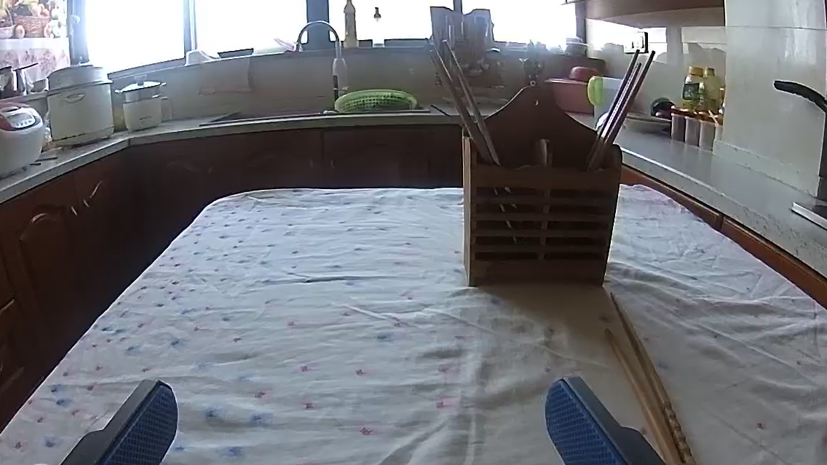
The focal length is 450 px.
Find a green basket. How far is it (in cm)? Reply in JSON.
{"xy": [364, 101], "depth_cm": 155.1}
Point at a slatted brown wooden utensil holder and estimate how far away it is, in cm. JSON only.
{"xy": [534, 223], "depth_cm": 41.3}
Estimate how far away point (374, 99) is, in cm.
154.6
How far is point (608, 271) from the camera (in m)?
0.447
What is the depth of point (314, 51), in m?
1.847
